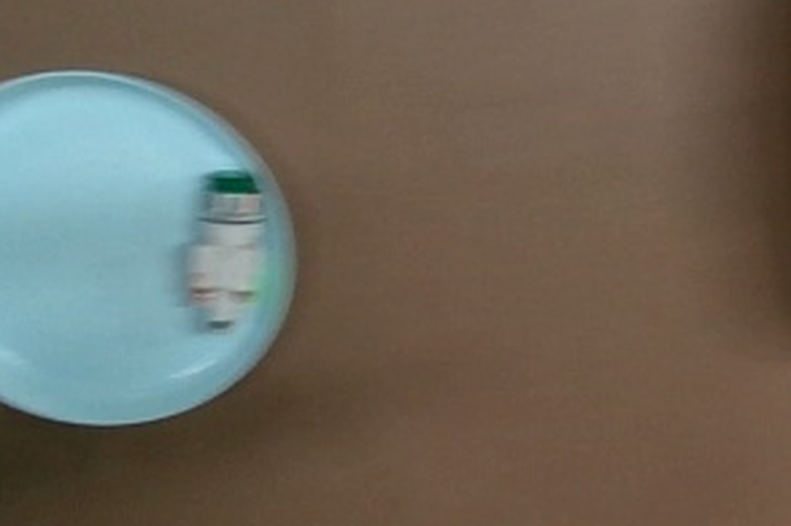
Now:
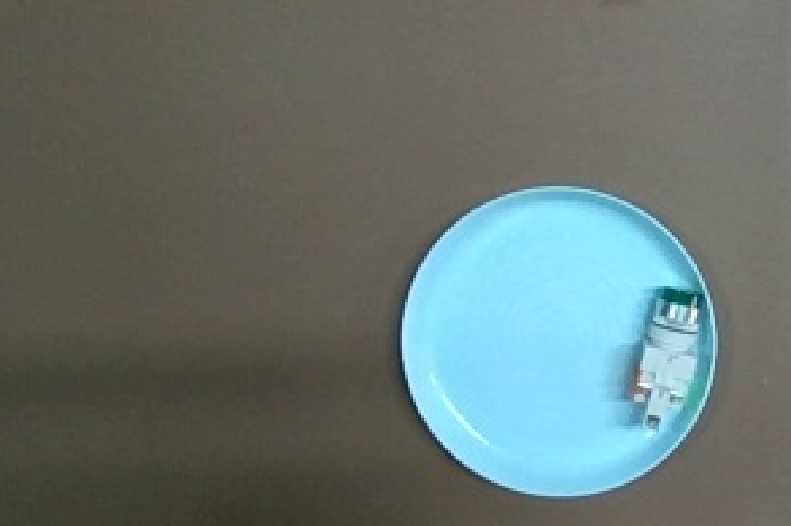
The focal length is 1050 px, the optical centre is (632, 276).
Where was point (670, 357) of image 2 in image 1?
[228, 253]
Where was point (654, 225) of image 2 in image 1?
[187, 103]
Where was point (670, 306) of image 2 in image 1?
[216, 196]
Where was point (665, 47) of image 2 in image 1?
out of view
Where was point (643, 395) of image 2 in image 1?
[204, 299]
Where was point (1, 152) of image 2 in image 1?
out of view
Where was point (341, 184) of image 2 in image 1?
out of view
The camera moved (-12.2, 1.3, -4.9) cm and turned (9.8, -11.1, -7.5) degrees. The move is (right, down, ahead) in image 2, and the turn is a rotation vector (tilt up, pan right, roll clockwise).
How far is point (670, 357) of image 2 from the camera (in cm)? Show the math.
In image 1: (228, 253)
Lens distortion: small
Corrected for the turn = (228, 253) rotated by (-9.8, 11.1, 7.5) degrees = (440, 393)
Disparity in x = 440 − 670 = -230 px
Pixels from centre = 440 − 632 = -192 px
Depth = (focal length × move right − pixels from centre × move ahead) / disparity = (1050 × (-12.2) − (-192) × (-4.9)) / (-230) = (-12810 − 940.8) / (-230) = -13750.8 / (-230) = 59.8 cm
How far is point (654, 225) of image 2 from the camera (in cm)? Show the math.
In image 1: (187, 103)
Lens distortion: small
Corrected for the turn = (187, 103) rotated by (-9.8, 11.1, 7.5) degrees = (429, 249)
Disparity in x = 429 − 654 = -225 px
Pixels from centre = 429 − 632 = -203 px
Depth = (focal length × move right − pixels from centre × move ahead) / disparity = (1050 × (-12.2) − (-203) × (-4.9)) / (-225) = (-12810 − 994.7) / (-225) = -13804.7 / (-225) = 61.4 cm
